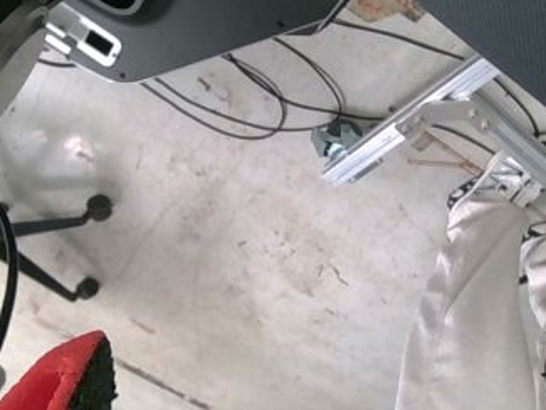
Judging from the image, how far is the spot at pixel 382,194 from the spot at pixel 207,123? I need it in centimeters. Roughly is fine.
44 centimeters
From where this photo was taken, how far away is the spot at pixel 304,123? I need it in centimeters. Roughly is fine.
142 centimeters
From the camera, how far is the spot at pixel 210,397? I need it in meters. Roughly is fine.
2.51 meters
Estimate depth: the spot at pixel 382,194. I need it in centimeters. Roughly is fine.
150 centimeters
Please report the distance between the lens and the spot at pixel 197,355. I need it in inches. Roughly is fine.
91 inches
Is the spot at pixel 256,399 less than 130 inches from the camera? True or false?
true
